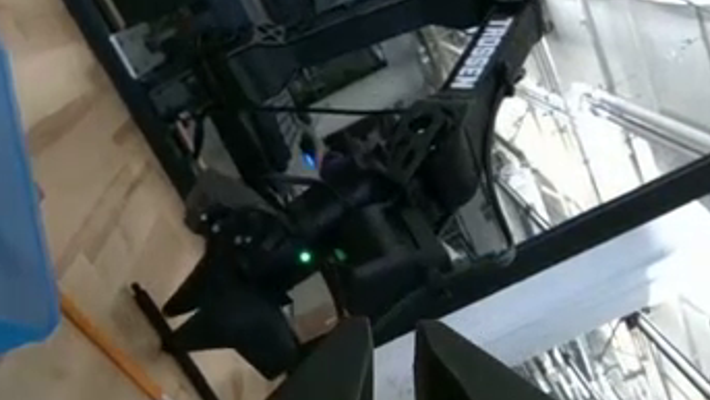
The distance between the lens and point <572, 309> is 226 centimetres.
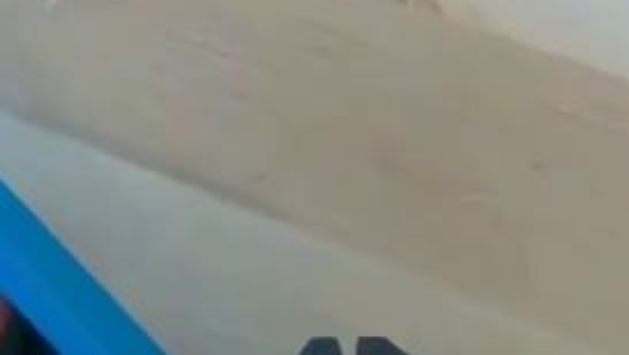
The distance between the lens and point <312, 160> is 14 centimetres.
